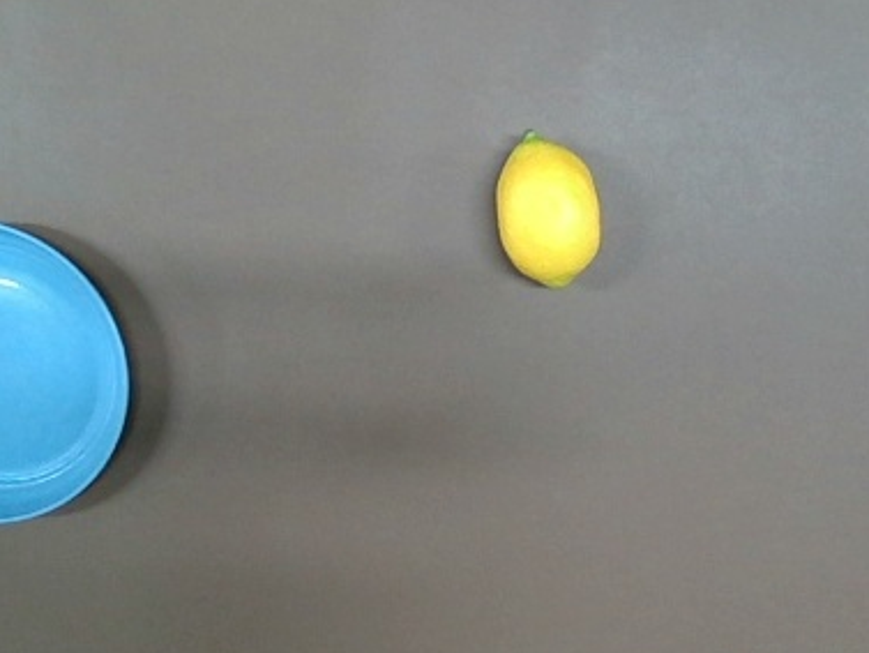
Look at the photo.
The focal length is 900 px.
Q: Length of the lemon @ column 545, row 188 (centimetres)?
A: About 9.0 cm.
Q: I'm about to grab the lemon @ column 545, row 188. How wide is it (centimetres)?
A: About 5.8 cm.
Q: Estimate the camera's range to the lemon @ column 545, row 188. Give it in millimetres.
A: About 514 mm.
